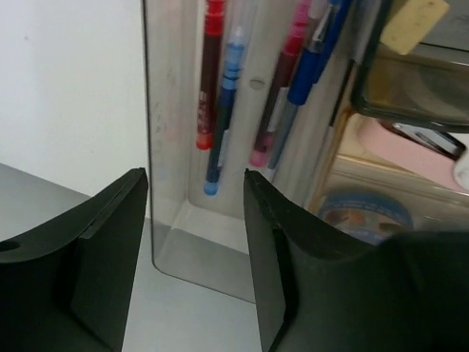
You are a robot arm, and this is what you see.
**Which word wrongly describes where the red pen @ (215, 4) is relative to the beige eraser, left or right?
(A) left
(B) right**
B

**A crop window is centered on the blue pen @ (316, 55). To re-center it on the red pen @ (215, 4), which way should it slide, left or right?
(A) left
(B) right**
A

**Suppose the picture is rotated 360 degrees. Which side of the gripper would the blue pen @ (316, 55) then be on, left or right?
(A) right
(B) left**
A

